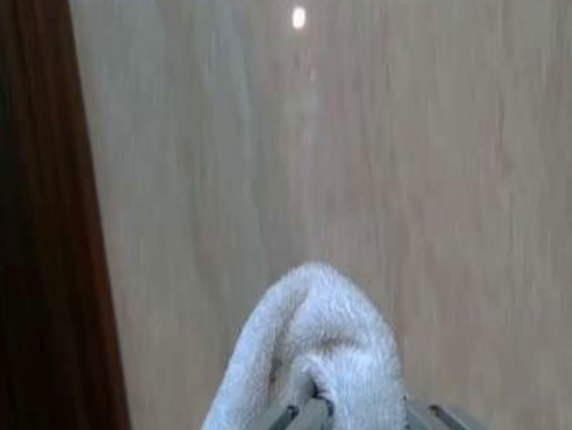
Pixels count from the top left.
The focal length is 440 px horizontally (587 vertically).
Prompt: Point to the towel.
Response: (303,338)

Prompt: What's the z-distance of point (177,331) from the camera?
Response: Somewhere near 34.2 cm.

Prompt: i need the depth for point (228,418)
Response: 16.8 cm, roughly.

